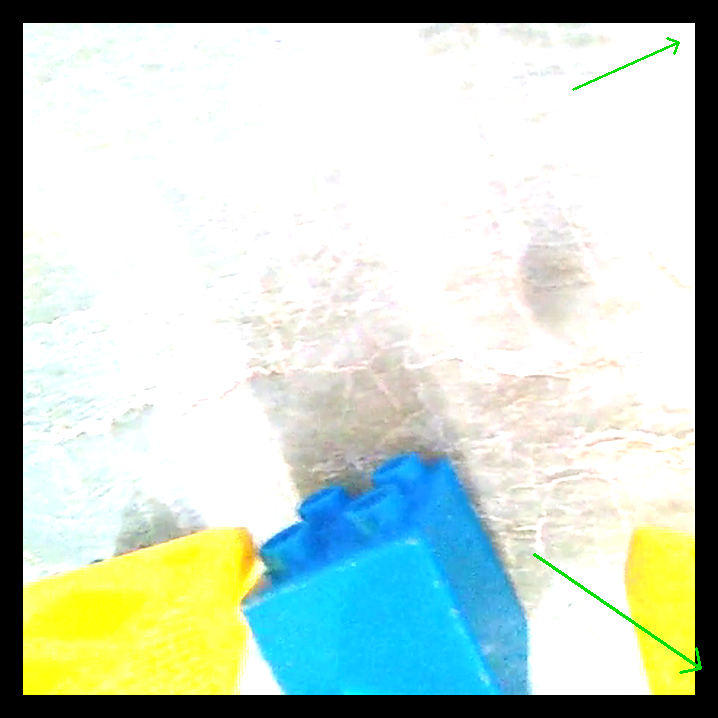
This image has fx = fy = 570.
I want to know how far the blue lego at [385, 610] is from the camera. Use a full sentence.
The camera sees the blue lego at [385, 610] at a depth of 81 millimetres.

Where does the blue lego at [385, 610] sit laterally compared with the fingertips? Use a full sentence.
The left/right displacement of the blue lego at [385, 610] relative to the tool tip is 8 millimetres left.

